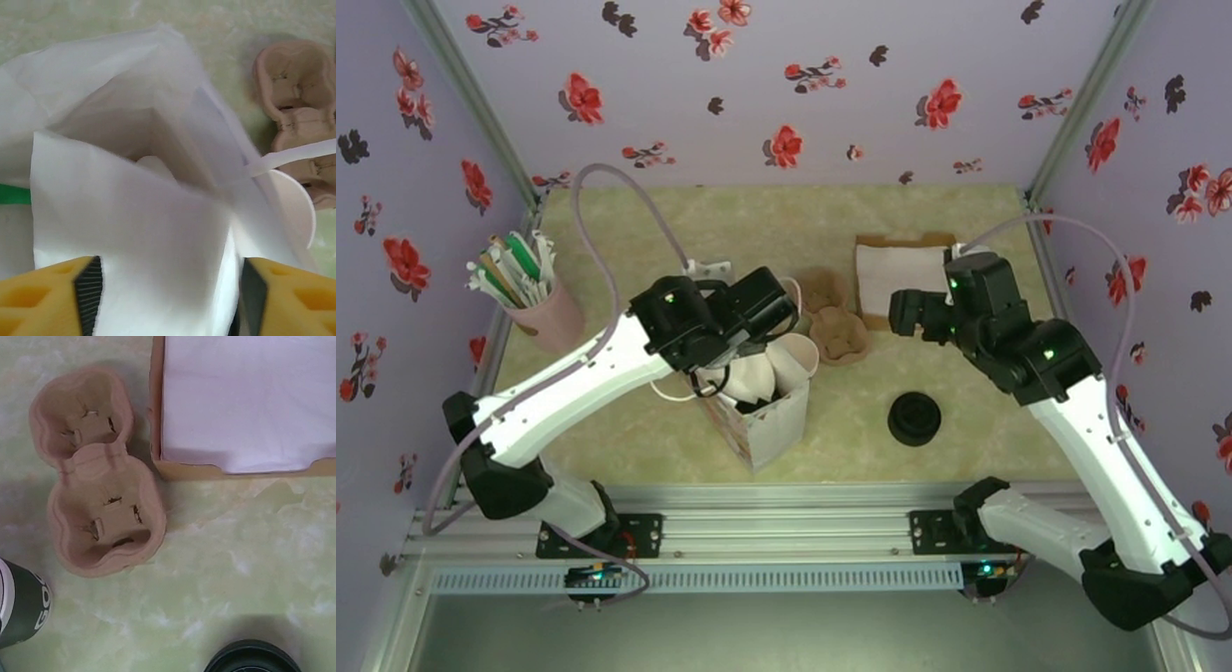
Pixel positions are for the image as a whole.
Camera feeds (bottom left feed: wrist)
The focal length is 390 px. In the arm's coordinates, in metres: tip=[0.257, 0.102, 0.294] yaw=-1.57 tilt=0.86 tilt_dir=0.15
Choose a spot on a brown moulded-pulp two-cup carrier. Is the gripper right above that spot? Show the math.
Brown moulded-pulp two-cup carrier: at (93, 478)
Going straight down, the gripper lands at: (242, 616)
Error right in the picture ≈ -0.128 m
Error up in the picture ≈ 0.124 m
Picture right, in the arm's axes = (cos(yaw), sin(yaw)) = (cos(-1.57), sin(-1.57)) = (0.001, -1.000)
Picture up, in the arm's axes = (-sin(yaw), cos(yaw)) = (1.000, 0.001)
Move = error right * picture right + error up * picture up = -0.128 * (0.001, -1.000) + 0.124 * (1.000, 0.001) = (0.124, 0.128) m
Goal = tip + move = (0.257, 0.102) + (0.124, 0.128) = (0.381, 0.230) m
Distance to move = sqrt(0.124^2 + 0.128^2) = 0.178 m
Lined up (within 0.02 m)? 0.178 >= 0.02, so no
